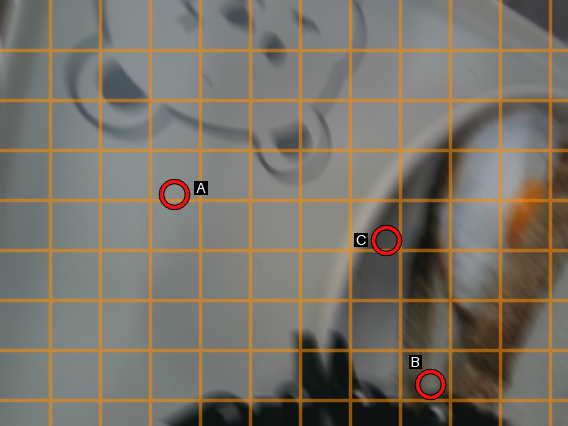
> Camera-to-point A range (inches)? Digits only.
6
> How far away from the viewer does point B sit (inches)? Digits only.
7
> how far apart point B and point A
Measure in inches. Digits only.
5
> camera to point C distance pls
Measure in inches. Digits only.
7
